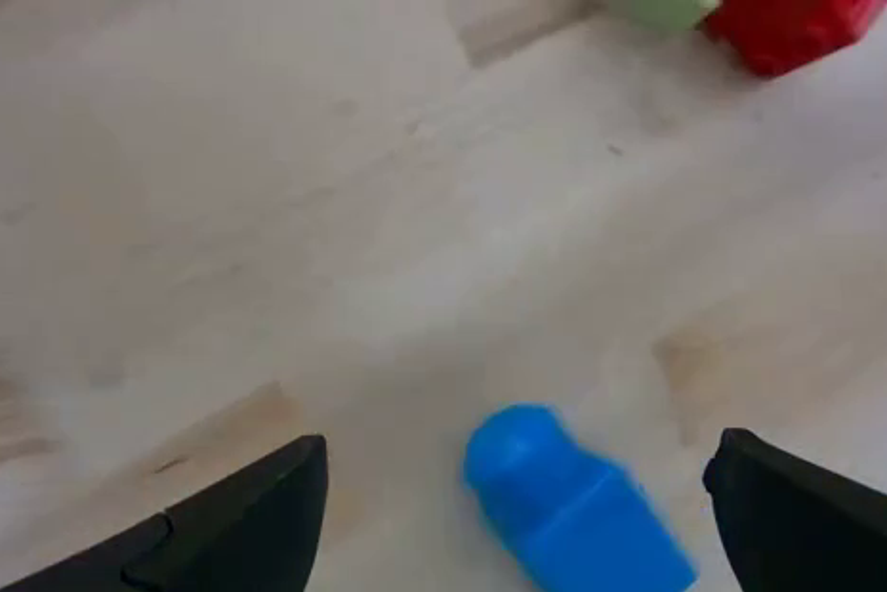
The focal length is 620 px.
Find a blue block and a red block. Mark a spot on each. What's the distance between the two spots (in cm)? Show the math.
Blue block: pixel (573, 518), depth ≈ 14.1 cm
Red block: pixel (784, 31), depth ≈ 15.9 cm
Difference in the image plane ≈ 13.4 cm
Depth difference = 15.9 − 14.1 = 1.8 cm
Total distance = √(difference in the image plane² + depth difference²) = √(13.4² + 1.8²) = 13.5 cm
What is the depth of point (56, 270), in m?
0.136
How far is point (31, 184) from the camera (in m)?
0.133
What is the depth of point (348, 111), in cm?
15.0
